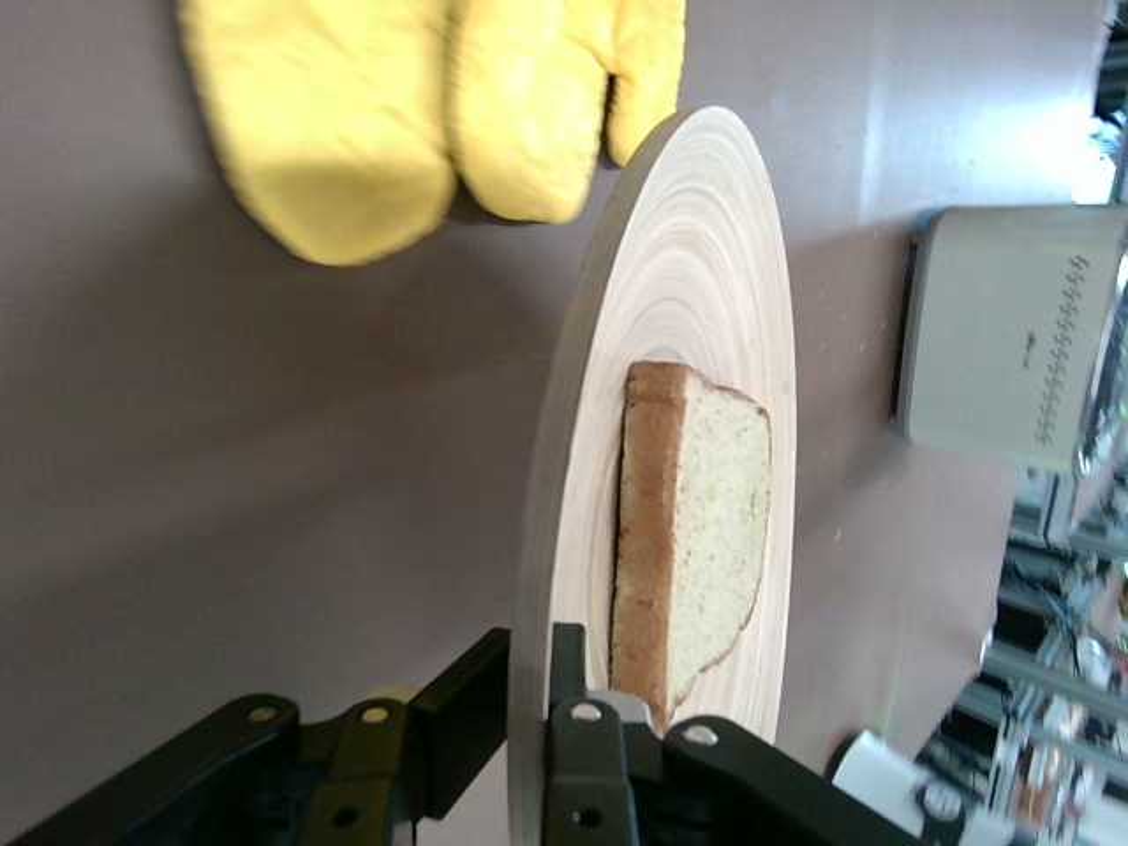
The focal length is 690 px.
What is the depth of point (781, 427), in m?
0.34
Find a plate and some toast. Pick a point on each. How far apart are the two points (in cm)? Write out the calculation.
Plate: at (705, 265), depth ≈ 25.1 cm
Toast: at (705, 529), depth ≈ 23.8 cm
Offset across the image ≈ 9.5 cm
Depth offset = 25.1 − 23.8 = 1.3 cm
Straight-line distance = √(offset across the image² + depth offset²) = √(9.5² + 1.3²) = 9.6 cm
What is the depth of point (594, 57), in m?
0.31
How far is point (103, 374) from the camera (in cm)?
22.4
